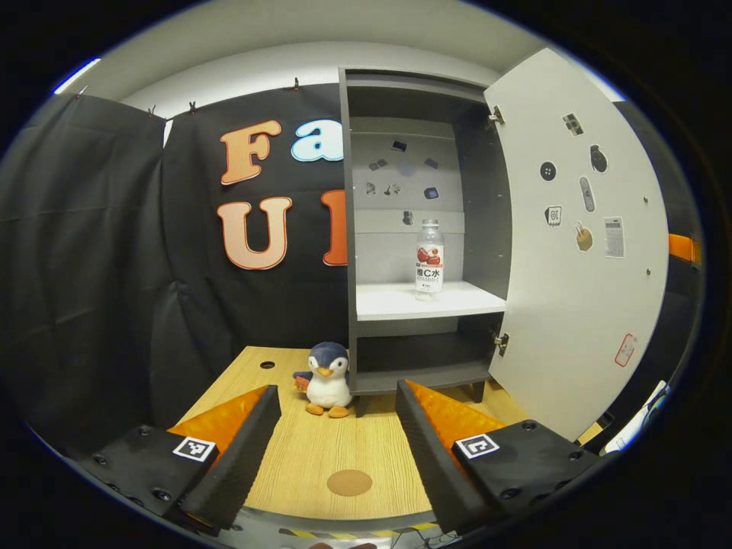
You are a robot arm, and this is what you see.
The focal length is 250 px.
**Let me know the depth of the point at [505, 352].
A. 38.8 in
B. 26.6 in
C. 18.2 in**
C

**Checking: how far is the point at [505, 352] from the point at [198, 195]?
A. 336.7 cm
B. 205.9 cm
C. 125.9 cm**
C

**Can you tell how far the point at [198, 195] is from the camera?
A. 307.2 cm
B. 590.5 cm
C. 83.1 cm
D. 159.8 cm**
C

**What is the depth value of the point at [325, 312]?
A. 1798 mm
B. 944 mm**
B

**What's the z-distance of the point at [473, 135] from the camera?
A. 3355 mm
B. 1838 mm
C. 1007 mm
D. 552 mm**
D

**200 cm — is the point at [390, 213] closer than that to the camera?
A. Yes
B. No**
A

